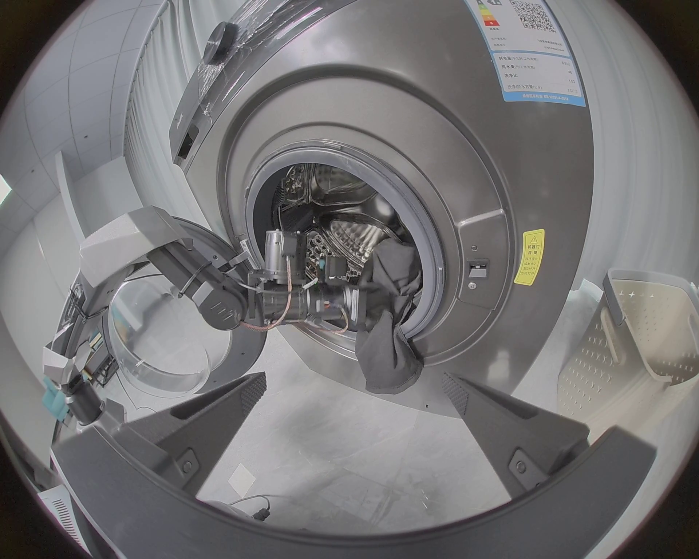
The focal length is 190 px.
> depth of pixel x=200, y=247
292 millimeters
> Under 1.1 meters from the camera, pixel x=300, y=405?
Yes
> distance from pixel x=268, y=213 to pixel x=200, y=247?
145 millimeters
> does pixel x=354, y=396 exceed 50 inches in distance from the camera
No
